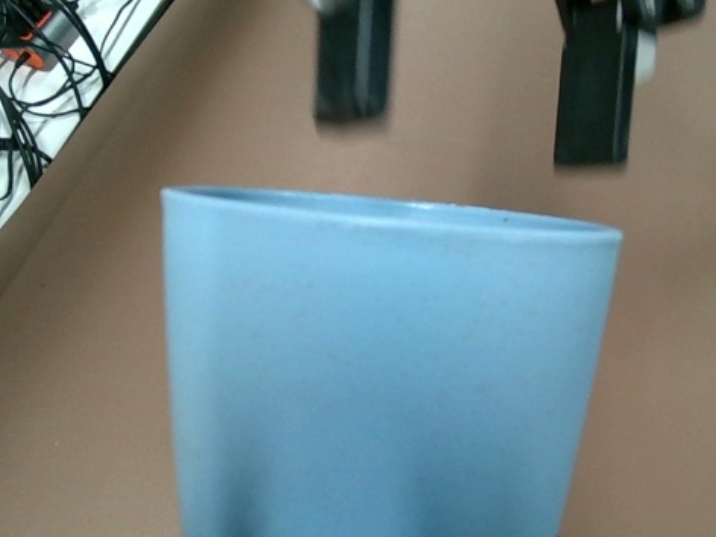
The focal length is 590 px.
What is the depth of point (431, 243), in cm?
7.7
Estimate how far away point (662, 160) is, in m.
0.891
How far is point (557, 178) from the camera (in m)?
0.831
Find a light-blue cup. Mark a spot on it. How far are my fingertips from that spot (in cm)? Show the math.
Where the fingertips would meet: pixel (382, 511), depth ≈ 16.4 cm
Light-blue cup: pixel (381, 361), depth ≈ 8.1 cm
Forward = object depth - fingertip depth = 8.1 - 16.4 = -8.3 cm
Right of the fingertips ≈ 0.5 cm
Down from the fingertips ≈ -5.2 cm
Distance = √(forward² + right² + down²) = √((-8.3)² + 0.5² + (-5.2)²) = 9.8 cm
